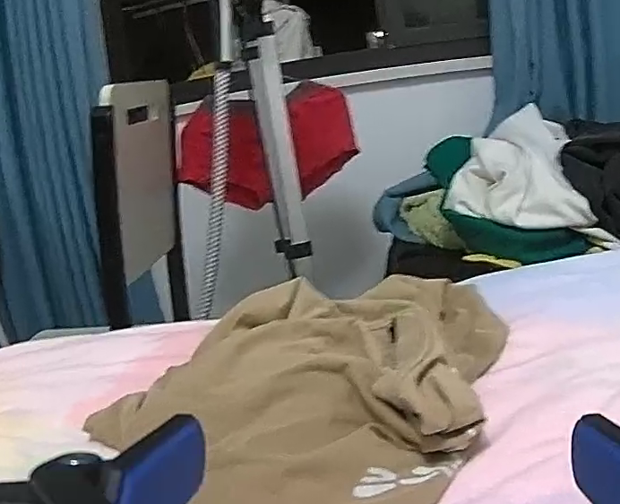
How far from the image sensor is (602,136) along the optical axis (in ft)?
4.249

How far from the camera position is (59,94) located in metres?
1.900

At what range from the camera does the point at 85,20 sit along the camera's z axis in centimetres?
187.1

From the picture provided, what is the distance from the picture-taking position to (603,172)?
1248 mm

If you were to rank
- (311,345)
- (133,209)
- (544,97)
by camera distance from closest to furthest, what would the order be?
(311,345)
(133,209)
(544,97)

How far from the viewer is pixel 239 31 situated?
1274 millimetres

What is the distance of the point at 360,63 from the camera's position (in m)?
1.832

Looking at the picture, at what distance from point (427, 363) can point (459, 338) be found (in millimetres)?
120

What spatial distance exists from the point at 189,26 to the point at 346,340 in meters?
1.985

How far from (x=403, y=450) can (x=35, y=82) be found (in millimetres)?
1872

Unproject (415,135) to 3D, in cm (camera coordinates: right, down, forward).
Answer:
(28.9, -32.5, 181.7)

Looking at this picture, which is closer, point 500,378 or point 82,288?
point 500,378

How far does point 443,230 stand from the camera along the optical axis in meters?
1.462

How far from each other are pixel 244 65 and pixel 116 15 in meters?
1.057

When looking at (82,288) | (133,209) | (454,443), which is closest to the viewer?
(454,443)

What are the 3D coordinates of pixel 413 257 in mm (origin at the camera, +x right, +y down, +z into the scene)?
(234, 12, 1495)

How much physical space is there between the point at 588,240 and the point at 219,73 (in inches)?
31.45

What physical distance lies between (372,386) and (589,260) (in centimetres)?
33.7

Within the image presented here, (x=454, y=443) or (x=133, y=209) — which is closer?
(x=454, y=443)

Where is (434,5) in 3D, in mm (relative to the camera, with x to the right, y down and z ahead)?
(357, -740, 1870)

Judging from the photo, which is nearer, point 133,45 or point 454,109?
point 454,109

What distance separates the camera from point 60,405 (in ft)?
1.901

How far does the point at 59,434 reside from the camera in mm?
533
